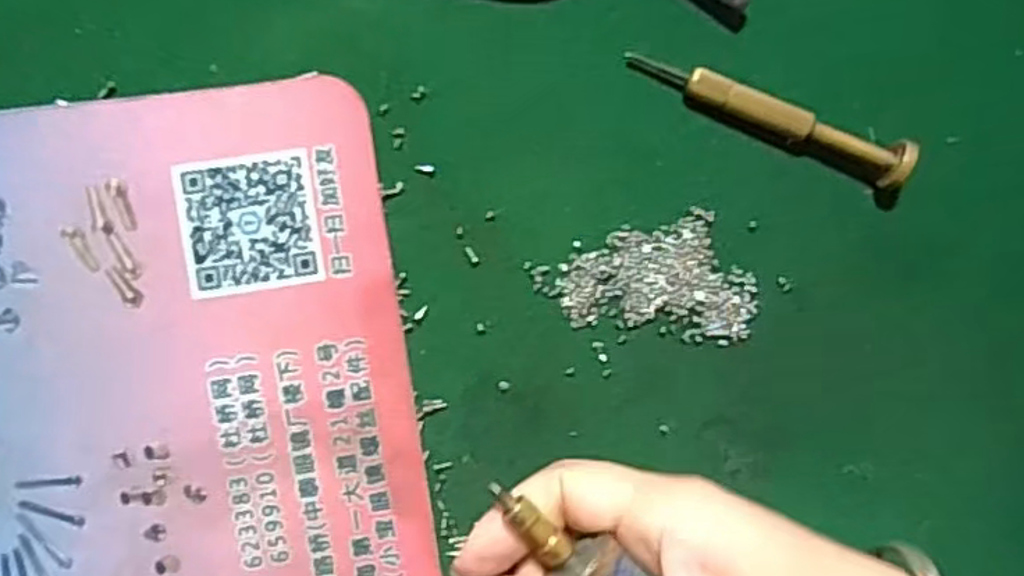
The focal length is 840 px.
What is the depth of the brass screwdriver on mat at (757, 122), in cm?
26.2
